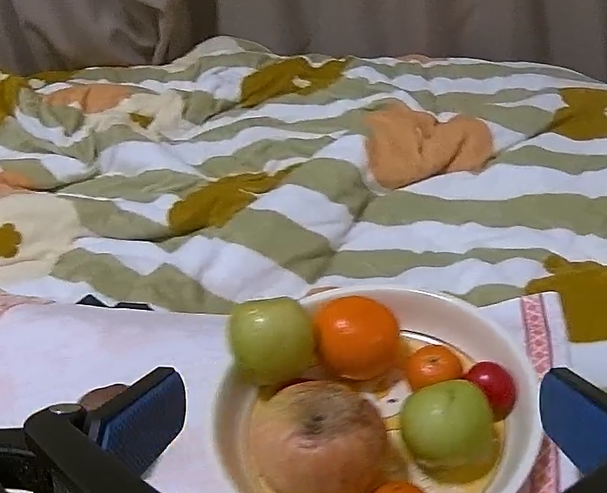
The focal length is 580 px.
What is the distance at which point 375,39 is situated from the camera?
142.1 centimetres

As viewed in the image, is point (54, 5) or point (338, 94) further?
point (54, 5)

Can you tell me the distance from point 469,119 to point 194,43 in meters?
0.851

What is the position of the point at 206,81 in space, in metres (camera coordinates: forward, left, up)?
(1.234, 0.217, 0.360)

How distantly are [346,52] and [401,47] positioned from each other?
14.9 cm

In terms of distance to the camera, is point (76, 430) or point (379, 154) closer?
point (76, 430)

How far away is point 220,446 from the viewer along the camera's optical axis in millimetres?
327

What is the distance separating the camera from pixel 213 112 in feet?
3.866

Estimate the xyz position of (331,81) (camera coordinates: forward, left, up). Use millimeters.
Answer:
(1209, -56, 354)

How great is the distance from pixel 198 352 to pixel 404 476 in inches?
7.22

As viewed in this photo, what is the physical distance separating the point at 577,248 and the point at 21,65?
5.126 ft

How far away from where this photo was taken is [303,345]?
345 millimetres

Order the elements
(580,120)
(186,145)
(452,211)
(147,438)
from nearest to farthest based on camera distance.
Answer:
1. (147,438)
2. (452,211)
3. (580,120)
4. (186,145)

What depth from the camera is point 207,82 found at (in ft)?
4.047

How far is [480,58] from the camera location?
1377 mm

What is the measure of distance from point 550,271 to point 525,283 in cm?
5.7

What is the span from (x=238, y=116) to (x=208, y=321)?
751 millimetres

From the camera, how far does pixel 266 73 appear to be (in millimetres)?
1256

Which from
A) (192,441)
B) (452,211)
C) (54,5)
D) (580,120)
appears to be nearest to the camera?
(192,441)

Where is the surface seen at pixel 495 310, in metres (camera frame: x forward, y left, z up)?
(0.436, -0.150, -0.050)

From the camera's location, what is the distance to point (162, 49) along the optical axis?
1.435 metres

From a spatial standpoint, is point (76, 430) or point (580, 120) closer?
point (76, 430)

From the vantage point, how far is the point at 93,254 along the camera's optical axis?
0.851 meters
